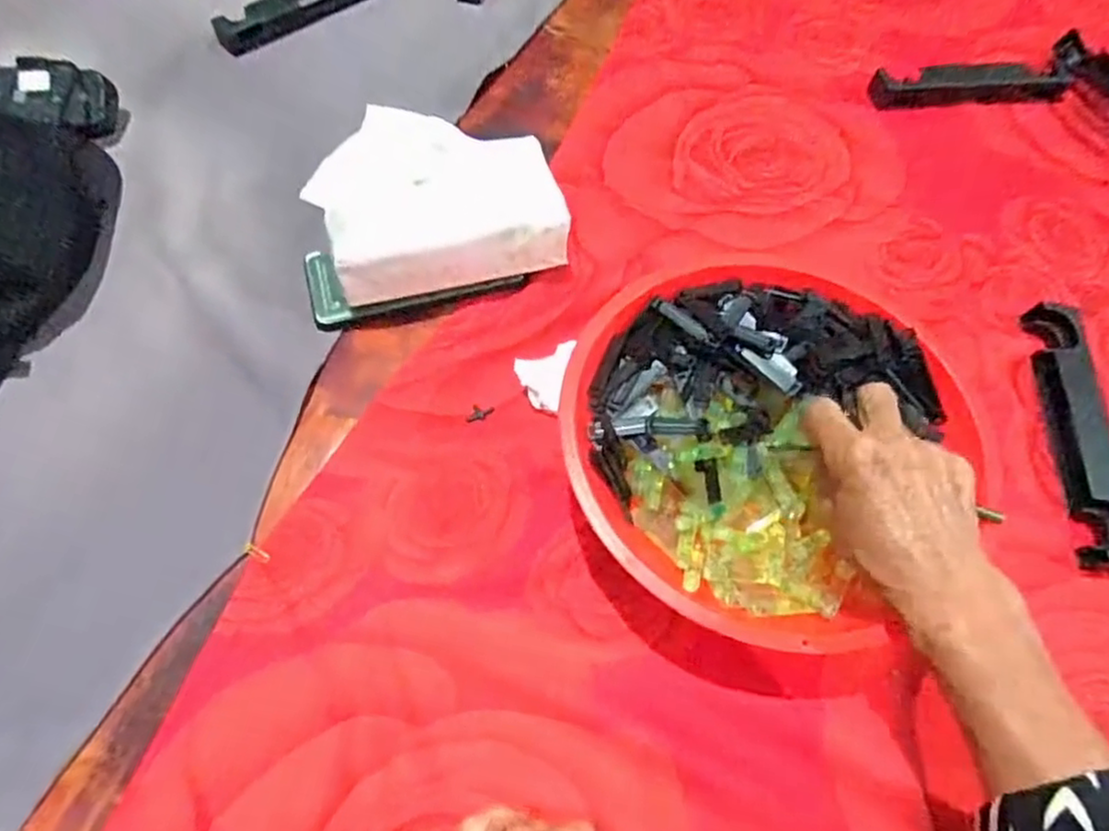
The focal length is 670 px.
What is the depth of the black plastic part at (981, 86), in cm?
64.5
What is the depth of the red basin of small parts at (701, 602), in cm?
42.0
